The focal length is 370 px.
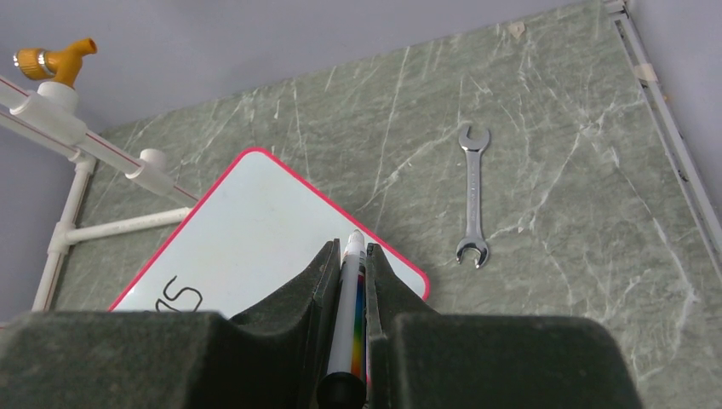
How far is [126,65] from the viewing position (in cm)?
73.6

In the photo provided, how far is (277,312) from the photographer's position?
0.08 metres

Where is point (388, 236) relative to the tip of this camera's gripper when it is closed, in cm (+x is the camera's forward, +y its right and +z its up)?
(40.8, 3.7, -3.2)

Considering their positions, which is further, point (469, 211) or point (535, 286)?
point (469, 211)

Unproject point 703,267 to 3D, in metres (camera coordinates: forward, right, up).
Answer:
(0.420, 0.386, -0.074)

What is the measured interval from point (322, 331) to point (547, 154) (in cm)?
52.8

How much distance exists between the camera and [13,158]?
0.75m

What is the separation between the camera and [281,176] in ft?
1.58

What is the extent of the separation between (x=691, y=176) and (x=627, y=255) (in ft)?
0.44

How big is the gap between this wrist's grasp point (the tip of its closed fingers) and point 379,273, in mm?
42

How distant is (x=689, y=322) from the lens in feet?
1.32

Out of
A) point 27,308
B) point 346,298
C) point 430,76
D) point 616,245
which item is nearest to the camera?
point 346,298

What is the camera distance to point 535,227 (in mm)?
496

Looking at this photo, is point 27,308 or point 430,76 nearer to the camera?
point 430,76

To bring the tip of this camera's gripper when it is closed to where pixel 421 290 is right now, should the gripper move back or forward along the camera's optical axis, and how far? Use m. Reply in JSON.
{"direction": "forward", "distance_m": 0.327}

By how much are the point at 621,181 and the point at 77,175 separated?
1.04m

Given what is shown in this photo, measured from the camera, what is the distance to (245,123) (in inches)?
29.66

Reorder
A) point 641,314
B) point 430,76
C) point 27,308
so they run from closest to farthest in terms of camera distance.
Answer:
point 641,314, point 430,76, point 27,308

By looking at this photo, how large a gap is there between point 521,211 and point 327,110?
392 millimetres

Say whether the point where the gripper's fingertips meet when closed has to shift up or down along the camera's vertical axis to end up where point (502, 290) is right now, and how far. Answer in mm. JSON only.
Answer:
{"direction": "down", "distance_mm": 94}

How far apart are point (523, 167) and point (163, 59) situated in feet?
2.29

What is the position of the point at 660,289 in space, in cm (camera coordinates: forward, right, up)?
(42.4, 34.0, -10.0)

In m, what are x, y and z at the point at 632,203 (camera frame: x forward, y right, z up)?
(0.469, 0.339, 0.000)

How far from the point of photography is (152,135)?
0.84 m

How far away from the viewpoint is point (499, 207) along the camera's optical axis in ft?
1.71

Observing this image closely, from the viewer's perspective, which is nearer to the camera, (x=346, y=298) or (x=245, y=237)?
(x=346, y=298)

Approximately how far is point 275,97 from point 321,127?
147mm
